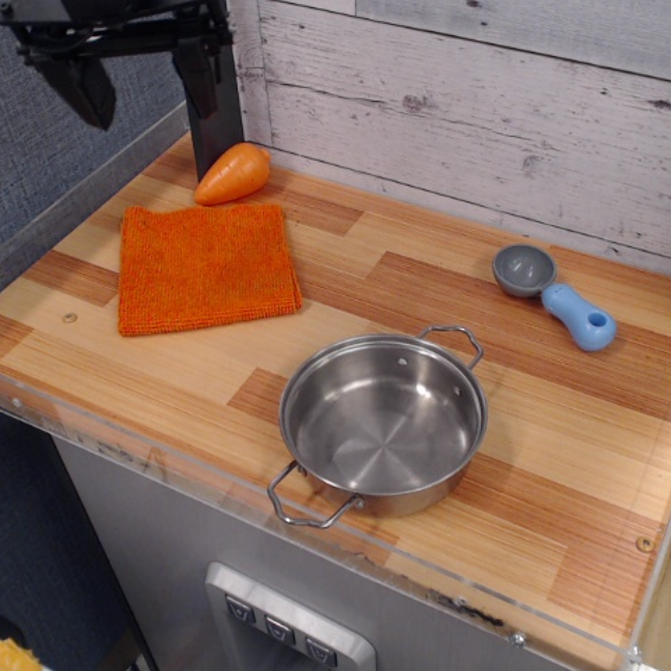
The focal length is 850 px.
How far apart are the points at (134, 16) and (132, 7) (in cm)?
0.5
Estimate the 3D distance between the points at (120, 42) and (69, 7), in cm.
3.0
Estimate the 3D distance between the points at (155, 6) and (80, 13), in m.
0.032
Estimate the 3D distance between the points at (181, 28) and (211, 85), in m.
0.031
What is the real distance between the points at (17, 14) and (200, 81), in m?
0.083
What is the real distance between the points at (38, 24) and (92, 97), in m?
0.047
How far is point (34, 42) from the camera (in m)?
0.384
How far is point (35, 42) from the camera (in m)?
0.384
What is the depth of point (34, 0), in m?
0.376
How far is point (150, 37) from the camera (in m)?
0.380
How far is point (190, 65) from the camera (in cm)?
38.2
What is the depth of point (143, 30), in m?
0.383
